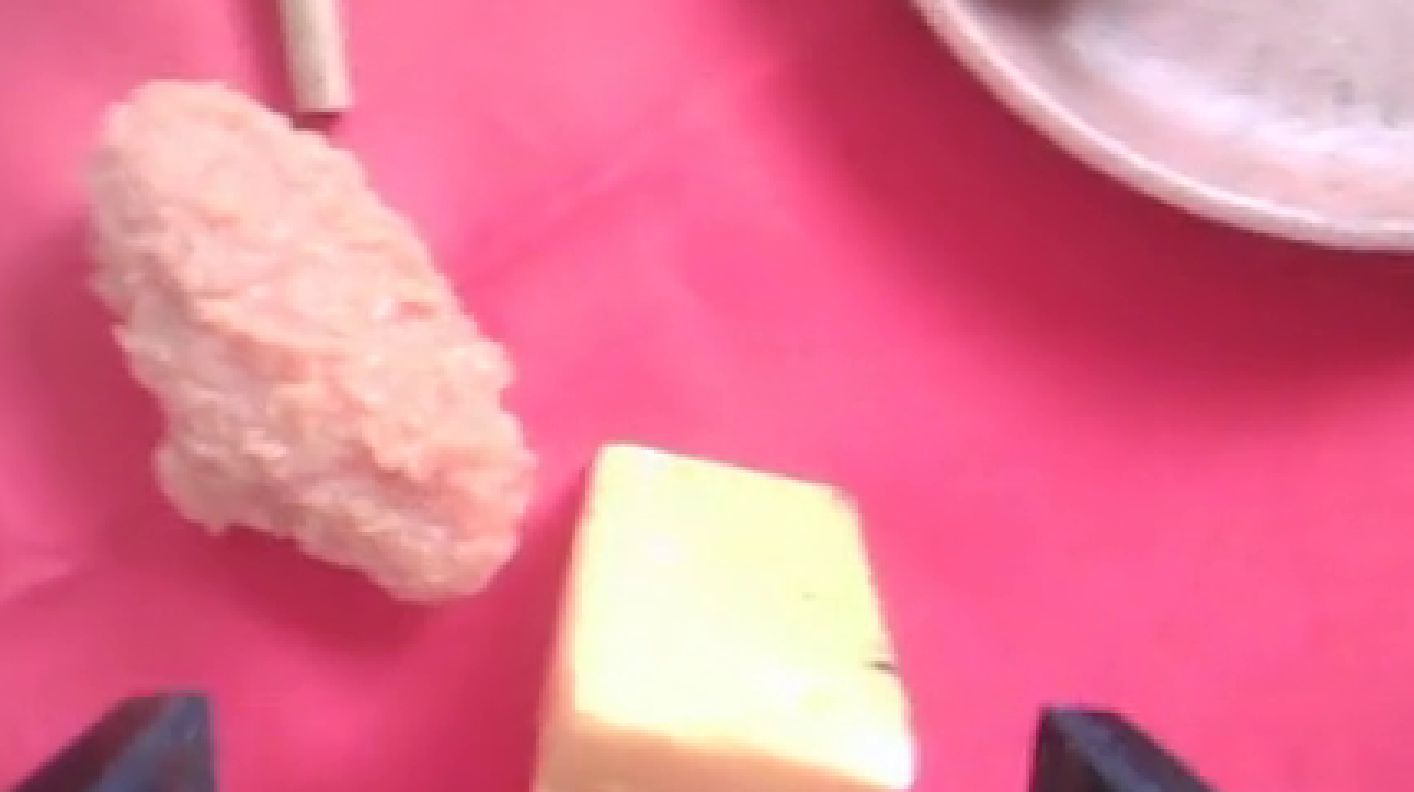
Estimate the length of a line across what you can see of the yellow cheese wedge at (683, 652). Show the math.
Actual size: about 3.4 cm
Edge pixels: (560, 631), (903, 692)
Size in pixels = sqrt((903 - 560)^2 + (692 - 631)^2) = 348 px
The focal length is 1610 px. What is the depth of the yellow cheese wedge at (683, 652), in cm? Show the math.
Distance from the camera = focal length * actual size / size in pixels = 1610 * 3.4 / 348 = 15.7 cm
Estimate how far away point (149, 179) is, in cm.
18.9
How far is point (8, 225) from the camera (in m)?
0.211
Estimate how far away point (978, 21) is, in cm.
19.7
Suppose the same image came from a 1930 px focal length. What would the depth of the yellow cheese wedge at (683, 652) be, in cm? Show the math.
Distance from the camera = focal length * actual size / size in pixels = 1930 * 3.4 / 348 = 18.9 cm
